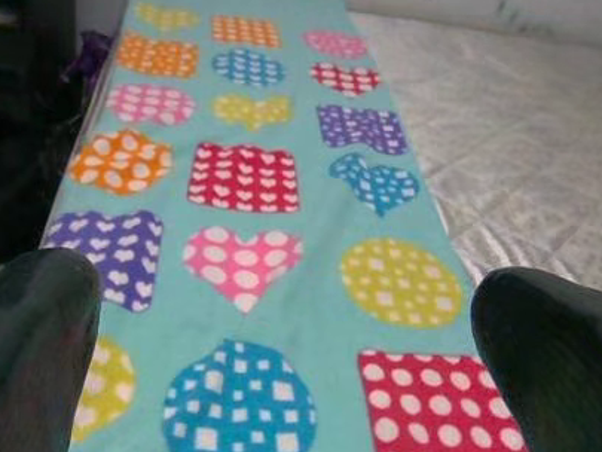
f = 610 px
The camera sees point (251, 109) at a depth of 36.1 inches.
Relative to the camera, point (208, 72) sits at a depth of 39.0 inches.
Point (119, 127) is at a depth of 31.1 inches.
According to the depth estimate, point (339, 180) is 31.6 inches from the camera.
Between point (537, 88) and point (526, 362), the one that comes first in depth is point (526, 362).
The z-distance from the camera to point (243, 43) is 44.0 inches.
